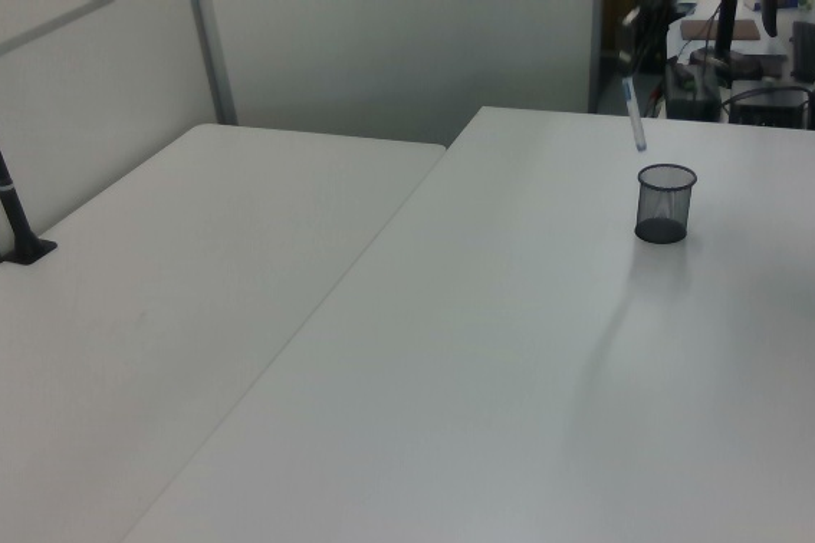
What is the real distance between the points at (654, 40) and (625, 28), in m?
0.10
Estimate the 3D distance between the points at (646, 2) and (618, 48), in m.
0.08
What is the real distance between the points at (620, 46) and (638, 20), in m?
0.05
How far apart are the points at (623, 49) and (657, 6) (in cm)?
7.2
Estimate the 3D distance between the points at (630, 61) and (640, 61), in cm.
2.8
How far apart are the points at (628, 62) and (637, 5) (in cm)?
9.1
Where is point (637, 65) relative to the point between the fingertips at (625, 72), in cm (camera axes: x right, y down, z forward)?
1.6, -0.9, -0.7
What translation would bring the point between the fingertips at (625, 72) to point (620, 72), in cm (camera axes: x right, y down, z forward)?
-1.2, 0.5, -1.7
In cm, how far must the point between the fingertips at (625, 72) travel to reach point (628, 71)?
2.2
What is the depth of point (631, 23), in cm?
122.6
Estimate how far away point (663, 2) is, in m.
1.21
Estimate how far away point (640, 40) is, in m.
1.26
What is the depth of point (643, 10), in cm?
121.9
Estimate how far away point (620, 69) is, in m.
1.31
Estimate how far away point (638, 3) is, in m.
1.22
